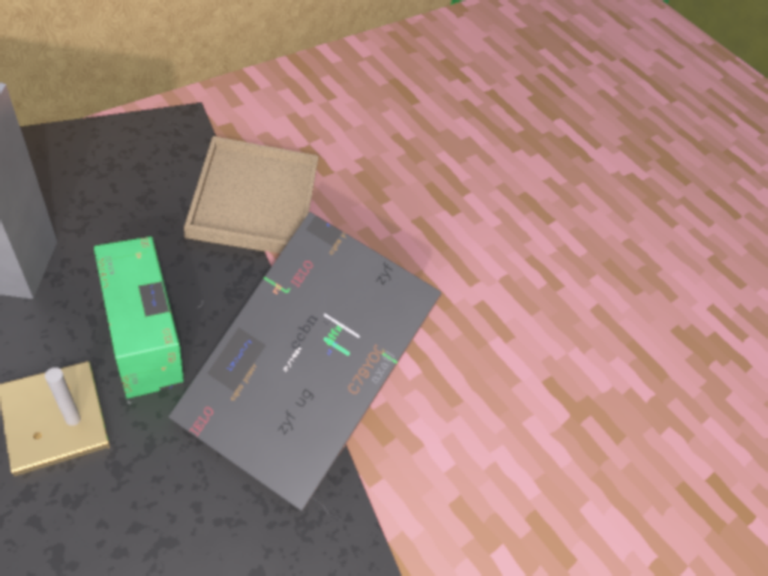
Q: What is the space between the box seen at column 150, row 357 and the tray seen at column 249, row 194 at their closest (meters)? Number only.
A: 0.049
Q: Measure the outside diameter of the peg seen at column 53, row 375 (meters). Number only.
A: 0.009
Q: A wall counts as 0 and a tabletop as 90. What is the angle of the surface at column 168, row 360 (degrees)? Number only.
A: 0
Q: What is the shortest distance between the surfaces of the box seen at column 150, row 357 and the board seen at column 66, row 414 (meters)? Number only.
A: 0.017
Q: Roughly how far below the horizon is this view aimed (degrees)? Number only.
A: 54
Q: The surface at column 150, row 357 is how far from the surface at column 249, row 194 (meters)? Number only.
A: 0.199
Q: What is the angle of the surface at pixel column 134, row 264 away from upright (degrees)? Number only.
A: 90
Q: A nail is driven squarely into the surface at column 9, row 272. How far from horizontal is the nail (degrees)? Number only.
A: 0
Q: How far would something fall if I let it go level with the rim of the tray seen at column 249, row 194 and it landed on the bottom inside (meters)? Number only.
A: 0.010
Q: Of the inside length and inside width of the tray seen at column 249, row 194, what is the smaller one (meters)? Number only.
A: 0.087
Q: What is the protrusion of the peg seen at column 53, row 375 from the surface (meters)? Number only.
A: 0.062
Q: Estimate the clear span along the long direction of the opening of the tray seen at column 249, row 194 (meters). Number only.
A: 0.099
